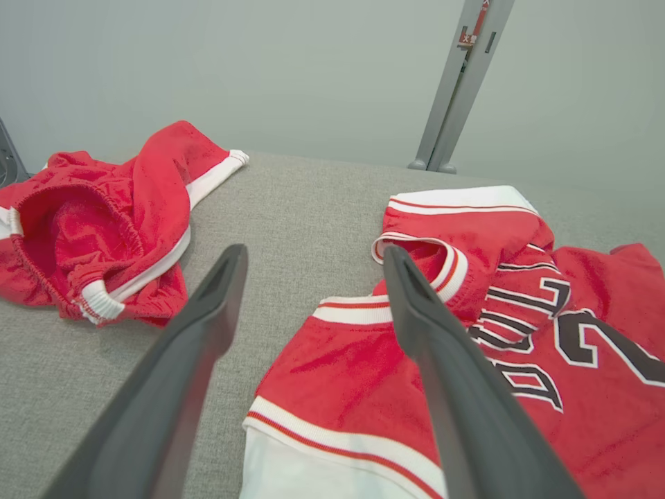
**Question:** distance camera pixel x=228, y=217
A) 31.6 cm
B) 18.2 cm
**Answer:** A) 31.6 cm

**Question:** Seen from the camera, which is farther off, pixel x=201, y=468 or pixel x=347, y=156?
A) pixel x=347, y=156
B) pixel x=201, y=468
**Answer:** A) pixel x=347, y=156

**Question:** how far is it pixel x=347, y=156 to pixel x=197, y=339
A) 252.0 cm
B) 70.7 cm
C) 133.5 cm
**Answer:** B) 70.7 cm

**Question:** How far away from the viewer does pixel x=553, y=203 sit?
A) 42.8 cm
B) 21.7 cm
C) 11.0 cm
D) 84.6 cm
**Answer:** A) 42.8 cm

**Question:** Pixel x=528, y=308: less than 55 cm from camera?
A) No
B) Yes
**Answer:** B) Yes

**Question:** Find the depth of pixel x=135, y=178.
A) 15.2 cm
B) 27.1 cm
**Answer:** B) 27.1 cm

